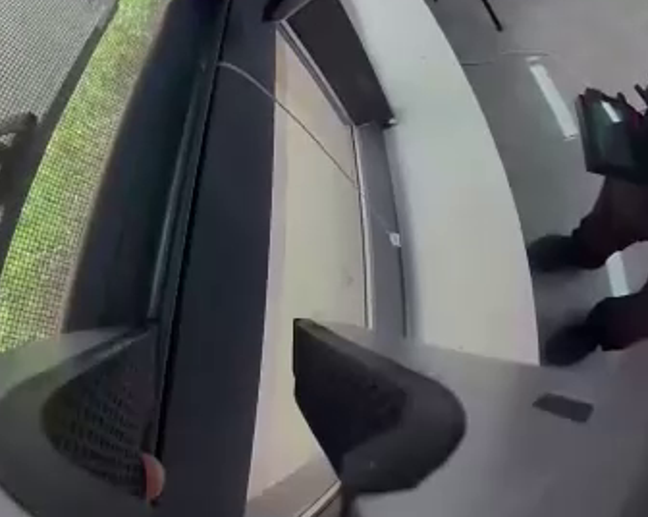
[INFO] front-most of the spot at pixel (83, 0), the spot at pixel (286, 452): The spot at pixel (83, 0)
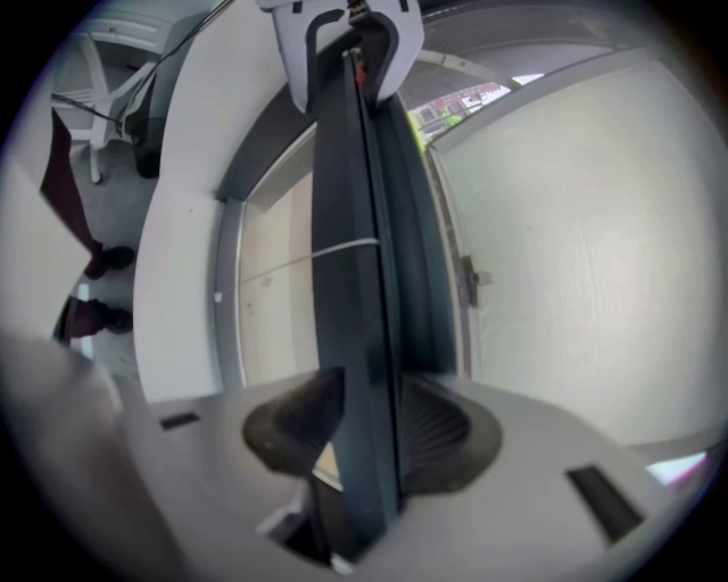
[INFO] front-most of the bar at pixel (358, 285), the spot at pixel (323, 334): The bar at pixel (358, 285)
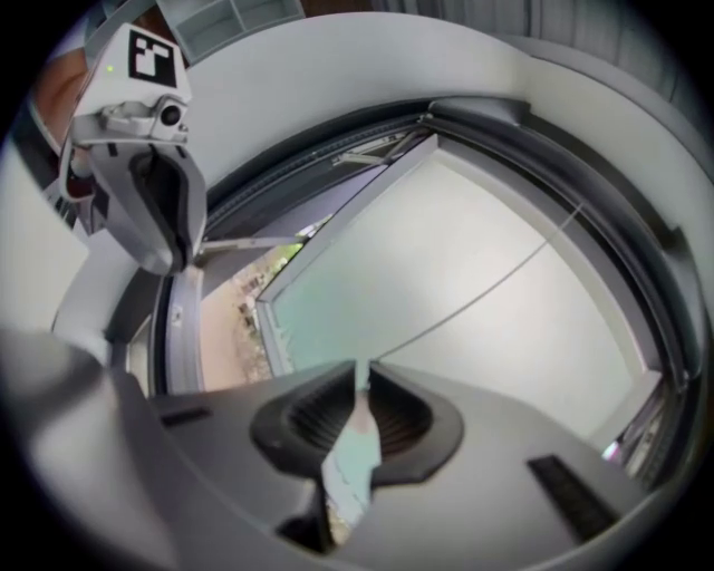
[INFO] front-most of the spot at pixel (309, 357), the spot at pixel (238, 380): The spot at pixel (309, 357)
